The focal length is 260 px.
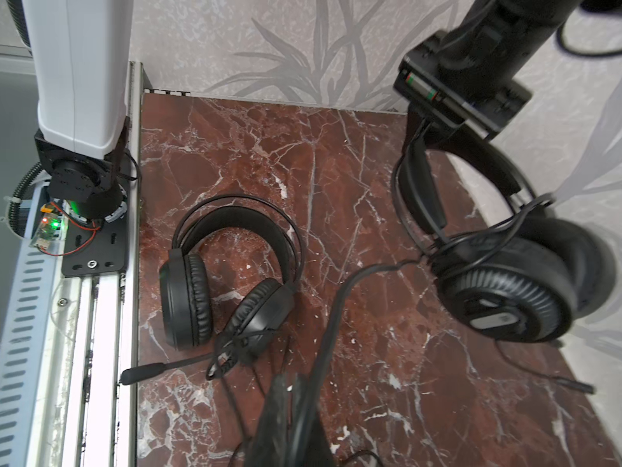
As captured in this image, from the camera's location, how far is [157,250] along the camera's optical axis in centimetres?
36.0

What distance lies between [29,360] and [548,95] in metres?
0.92

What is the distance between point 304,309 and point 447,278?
0.21 metres

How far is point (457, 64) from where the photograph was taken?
0.721 feet

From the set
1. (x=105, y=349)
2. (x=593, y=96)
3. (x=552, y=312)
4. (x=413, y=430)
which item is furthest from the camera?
(x=593, y=96)

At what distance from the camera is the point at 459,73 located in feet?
0.73

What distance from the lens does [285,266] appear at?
1.235ft

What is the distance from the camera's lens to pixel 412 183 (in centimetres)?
26.9

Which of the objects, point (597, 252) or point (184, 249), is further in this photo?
point (184, 249)

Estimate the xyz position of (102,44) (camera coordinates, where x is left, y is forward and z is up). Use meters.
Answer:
(0.152, 0.178, 0.129)

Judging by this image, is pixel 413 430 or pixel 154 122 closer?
pixel 413 430

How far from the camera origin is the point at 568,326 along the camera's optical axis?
0.24 m

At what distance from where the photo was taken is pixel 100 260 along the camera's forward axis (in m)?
0.32

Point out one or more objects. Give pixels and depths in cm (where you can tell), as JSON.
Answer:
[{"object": "headband", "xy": [420, 190], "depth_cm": 26.6}, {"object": "cable", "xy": [338, 306]}]

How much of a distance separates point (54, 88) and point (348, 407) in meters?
0.45

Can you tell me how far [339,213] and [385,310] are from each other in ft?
0.59

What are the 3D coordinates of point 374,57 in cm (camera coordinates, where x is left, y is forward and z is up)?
(-15.2, 65.7, 39.8)

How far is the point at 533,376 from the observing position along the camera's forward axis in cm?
49.3
